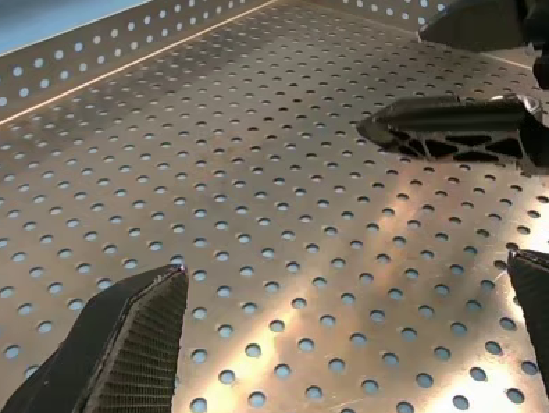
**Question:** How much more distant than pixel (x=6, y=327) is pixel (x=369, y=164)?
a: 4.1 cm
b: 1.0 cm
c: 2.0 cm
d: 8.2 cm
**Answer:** d

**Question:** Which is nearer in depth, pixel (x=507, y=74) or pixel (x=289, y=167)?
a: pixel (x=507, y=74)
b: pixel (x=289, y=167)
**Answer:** b

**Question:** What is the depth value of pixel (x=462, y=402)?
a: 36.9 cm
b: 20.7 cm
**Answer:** b

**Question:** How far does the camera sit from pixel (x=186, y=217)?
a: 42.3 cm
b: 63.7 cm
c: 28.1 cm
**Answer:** c

